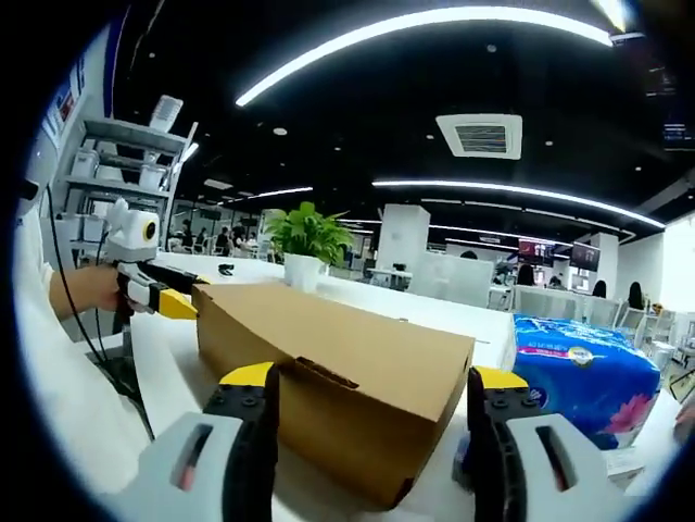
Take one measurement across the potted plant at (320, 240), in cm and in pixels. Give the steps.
Physical span: about 27.8 cm
Opposite edges: (283, 254), (349, 230)
Apparent span = sqrt((349 - 283)^2 + (254 - 230)^2) = 70 px
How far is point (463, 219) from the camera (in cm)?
507.5
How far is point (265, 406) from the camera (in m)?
0.07
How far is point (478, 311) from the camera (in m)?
0.91
